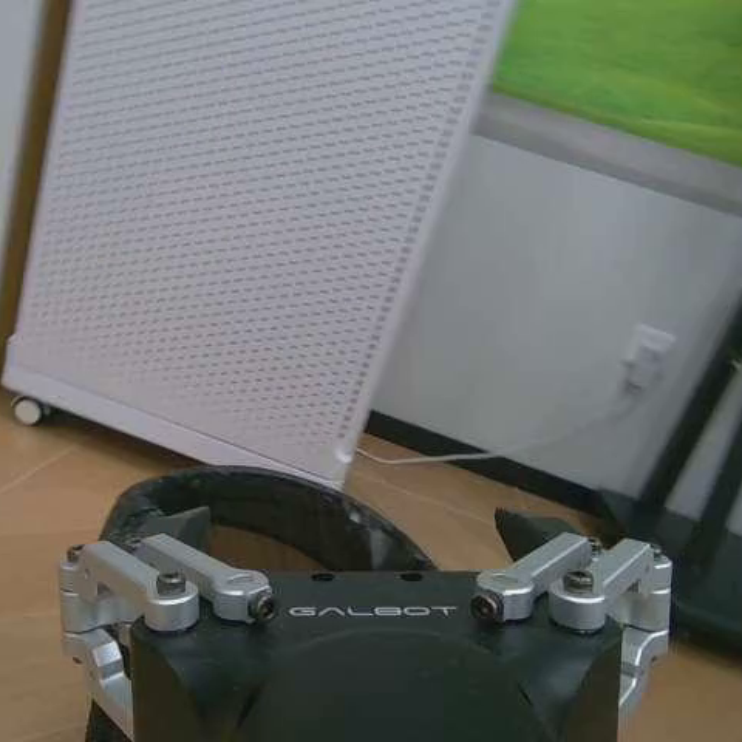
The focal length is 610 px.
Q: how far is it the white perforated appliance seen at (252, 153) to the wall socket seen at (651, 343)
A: The wall socket seen at (651, 343) lies at a distance from the white perforated appliance seen at (252, 153) of about 93cm.
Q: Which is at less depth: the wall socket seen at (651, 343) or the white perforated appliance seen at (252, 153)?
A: For the wall socket seen at (651, 343) versus the white perforated appliance seen at (252, 153), closer to the camera is the white perforated appliance.
